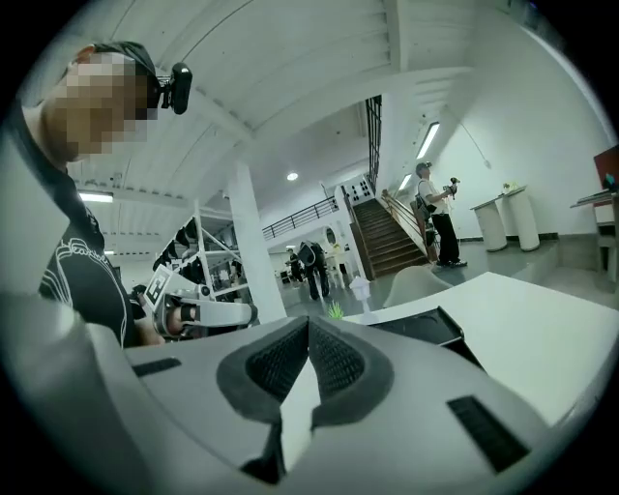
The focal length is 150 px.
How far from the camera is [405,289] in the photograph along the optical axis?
2.932 ft

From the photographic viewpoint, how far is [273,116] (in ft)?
4.735

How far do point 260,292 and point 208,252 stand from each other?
0.686 m

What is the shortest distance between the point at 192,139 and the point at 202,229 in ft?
4.091

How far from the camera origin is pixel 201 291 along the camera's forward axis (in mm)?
199

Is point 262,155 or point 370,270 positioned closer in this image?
point 262,155

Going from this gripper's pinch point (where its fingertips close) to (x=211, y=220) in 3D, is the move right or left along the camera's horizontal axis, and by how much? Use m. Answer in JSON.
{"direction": "left", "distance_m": 1.162}

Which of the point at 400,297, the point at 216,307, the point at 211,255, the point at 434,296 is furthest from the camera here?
the point at 211,255

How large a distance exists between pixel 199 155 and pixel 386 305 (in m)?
2.750

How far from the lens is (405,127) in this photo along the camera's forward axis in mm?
1971

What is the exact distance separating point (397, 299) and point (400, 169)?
4.356 m

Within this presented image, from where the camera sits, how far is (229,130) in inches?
51.81

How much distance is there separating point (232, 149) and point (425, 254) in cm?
394.9

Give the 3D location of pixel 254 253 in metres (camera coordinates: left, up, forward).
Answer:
(0.618, -0.097, 1.581)

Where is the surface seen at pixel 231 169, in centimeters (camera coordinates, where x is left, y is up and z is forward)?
(105.3, 102.0, 170.4)

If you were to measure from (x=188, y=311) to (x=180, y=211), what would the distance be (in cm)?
330.9

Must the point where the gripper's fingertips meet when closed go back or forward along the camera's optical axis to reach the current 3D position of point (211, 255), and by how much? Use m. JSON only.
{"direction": "forward", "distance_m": 1.310}

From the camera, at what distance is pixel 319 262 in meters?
2.874

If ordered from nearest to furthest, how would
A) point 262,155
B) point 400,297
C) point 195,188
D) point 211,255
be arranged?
point 400,297 → point 211,255 → point 262,155 → point 195,188

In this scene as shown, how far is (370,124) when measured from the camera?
2945 millimetres

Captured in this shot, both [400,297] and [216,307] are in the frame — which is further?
[400,297]

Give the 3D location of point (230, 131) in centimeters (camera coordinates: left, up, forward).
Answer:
(93.1, 134.6, 133.2)

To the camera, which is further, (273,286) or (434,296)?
(273,286)

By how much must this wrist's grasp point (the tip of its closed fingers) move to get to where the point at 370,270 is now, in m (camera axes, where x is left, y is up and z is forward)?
(-1.315, -0.485, 2.857)

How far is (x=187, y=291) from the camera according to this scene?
6.62 inches

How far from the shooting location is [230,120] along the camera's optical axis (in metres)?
1.231

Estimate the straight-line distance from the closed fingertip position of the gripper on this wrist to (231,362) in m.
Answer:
0.065
